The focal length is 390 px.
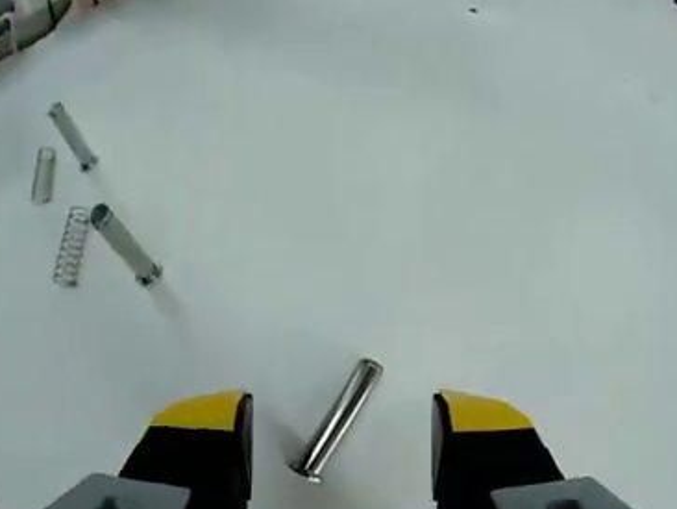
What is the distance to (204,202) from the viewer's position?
0.223 m

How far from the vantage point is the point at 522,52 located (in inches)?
12.04

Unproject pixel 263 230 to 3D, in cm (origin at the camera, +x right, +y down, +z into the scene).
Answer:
(-4.1, -1.3, 21.1)

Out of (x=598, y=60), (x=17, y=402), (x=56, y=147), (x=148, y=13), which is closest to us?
(x=17, y=402)

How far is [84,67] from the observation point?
32.8 cm

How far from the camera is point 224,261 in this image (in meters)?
0.202

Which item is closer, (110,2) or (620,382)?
(620,382)

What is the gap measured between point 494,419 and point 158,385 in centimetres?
15.1

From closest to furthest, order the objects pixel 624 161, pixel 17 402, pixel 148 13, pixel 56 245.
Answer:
pixel 17 402, pixel 56 245, pixel 624 161, pixel 148 13

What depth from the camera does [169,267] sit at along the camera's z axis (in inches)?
7.92

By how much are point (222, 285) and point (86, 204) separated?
0.416 feet

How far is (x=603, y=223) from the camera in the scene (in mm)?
207

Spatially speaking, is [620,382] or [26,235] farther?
[26,235]

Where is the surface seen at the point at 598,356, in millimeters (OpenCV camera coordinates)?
(134, 55, 166)

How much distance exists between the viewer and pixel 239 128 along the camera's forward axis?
10.05 inches

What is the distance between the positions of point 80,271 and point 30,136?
0.195m

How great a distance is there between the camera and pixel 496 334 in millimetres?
177

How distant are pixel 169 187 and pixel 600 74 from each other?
1.297ft

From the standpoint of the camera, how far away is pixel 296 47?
31.0 centimetres

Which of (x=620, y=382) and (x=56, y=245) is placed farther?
(x=56, y=245)

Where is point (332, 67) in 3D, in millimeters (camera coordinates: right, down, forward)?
(-5, -149, 289)

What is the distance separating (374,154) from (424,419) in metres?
0.157

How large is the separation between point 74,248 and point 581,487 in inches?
10.51
